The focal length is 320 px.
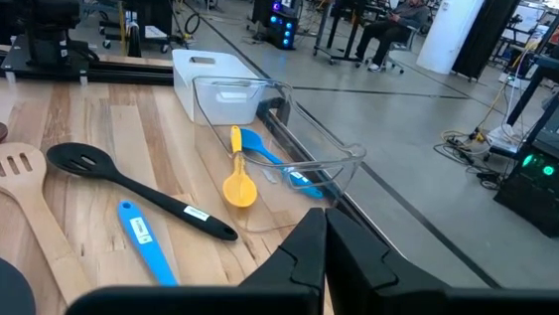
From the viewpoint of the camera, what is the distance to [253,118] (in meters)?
0.641

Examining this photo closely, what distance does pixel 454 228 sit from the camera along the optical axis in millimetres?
2029

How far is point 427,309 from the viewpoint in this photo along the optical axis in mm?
37

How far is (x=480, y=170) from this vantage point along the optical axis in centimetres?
288.1

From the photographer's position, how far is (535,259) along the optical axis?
6.272ft

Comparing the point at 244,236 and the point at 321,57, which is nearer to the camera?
the point at 244,236

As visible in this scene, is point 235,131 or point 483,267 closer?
point 235,131

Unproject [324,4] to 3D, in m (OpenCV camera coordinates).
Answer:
(0.675, -2.289, 4.860)

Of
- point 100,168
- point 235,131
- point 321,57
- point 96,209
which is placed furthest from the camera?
point 321,57

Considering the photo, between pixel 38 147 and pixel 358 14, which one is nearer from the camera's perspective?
pixel 38 147

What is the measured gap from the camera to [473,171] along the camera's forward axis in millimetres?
2841

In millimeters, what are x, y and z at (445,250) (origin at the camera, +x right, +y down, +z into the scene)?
(965, 542, 1817)

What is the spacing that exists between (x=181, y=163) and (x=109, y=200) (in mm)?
118

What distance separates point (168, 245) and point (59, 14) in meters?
0.488

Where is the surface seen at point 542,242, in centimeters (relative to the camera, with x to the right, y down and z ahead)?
(179.0, 58.0, 208.7)

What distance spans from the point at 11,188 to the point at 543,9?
6.850 metres

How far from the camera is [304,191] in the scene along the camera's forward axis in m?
0.477

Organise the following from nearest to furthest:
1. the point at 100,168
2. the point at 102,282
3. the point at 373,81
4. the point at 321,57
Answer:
the point at 102,282 → the point at 100,168 → the point at 373,81 → the point at 321,57

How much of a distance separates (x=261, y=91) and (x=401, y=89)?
14.658 ft

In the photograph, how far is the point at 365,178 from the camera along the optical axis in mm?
2347

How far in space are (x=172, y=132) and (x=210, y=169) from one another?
118 millimetres

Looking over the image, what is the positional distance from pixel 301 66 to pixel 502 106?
301.1 centimetres

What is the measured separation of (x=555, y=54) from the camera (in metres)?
2.759
